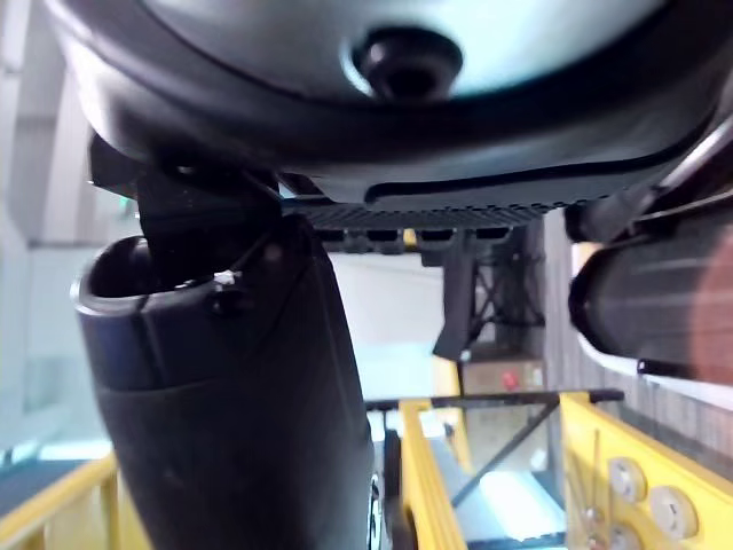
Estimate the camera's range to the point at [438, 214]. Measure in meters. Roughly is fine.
About 0.08 m
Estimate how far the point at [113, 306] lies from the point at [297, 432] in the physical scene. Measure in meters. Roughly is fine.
About 0.04 m
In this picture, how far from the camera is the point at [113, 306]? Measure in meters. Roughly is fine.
About 0.05 m
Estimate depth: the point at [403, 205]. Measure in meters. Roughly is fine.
About 0.07 m
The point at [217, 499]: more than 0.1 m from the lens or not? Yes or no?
No
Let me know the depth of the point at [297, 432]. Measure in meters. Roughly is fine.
About 0.06 m
